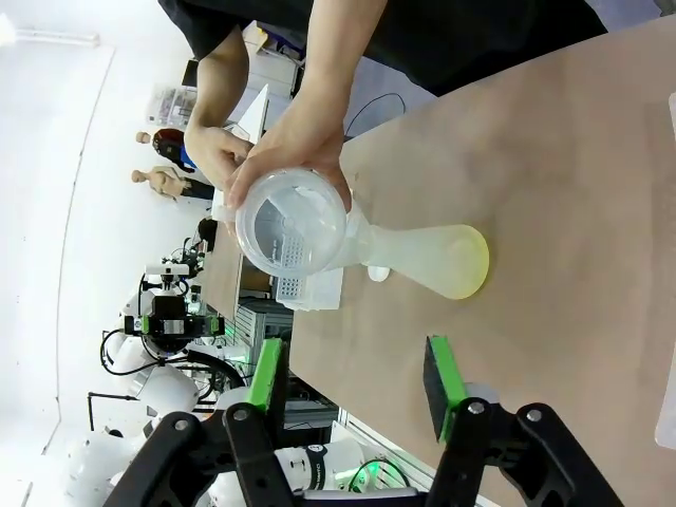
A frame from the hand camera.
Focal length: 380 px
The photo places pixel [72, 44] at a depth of 310.3 cm.
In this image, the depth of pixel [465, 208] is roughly 53.2 cm.
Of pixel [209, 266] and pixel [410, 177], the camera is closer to pixel [410, 177].
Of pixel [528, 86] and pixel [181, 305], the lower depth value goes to pixel [528, 86].
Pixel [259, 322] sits 186.7 cm from the camera.
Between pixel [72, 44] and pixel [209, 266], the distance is 336.5 cm.
